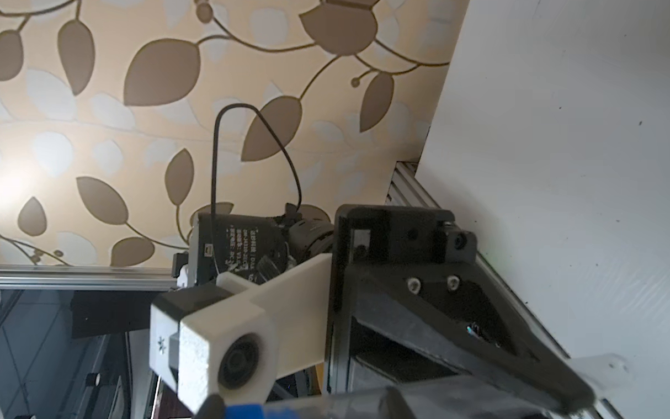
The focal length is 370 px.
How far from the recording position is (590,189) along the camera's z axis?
0.39 m

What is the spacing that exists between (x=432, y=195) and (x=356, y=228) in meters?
0.49

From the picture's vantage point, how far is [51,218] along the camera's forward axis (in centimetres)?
67.3

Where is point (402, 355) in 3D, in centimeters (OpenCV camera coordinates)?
(2.8, 5.9, 16.6)

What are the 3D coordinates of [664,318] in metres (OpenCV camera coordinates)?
(0.261, 0.082, 0.332)

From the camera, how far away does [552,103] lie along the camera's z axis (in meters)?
0.43

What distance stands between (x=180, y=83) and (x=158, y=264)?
0.38 metres

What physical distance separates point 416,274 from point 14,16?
0.69m

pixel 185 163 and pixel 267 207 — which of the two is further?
pixel 267 207

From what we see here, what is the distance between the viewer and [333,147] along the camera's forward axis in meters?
0.73

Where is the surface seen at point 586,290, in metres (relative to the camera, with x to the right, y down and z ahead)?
(0.240, 0.073, 0.392)

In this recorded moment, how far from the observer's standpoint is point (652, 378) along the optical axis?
33.9cm

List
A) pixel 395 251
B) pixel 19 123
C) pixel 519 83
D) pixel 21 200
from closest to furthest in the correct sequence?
pixel 395 251
pixel 519 83
pixel 19 123
pixel 21 200

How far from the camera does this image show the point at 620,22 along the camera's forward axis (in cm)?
36.7

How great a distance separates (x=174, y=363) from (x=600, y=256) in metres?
0.39

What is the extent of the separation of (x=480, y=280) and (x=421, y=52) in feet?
1.90

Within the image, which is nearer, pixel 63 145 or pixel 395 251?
pixel 395 251

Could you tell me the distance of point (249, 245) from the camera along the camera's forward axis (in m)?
0.24

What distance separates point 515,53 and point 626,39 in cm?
13.5

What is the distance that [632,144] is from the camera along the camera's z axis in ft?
1.17

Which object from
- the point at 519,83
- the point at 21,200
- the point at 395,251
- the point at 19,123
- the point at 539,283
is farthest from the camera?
the point at 21,200

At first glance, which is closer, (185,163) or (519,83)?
(519,83)

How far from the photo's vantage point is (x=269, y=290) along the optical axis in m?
0.16
